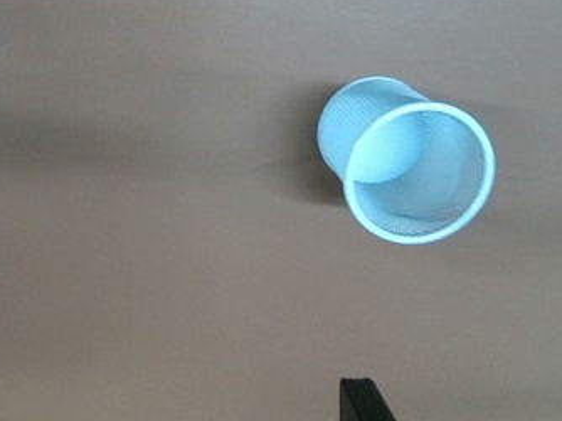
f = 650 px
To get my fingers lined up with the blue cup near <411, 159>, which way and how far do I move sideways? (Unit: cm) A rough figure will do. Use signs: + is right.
+17
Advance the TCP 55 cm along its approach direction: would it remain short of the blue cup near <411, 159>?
no
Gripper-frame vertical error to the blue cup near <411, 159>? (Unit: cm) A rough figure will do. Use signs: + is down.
-2
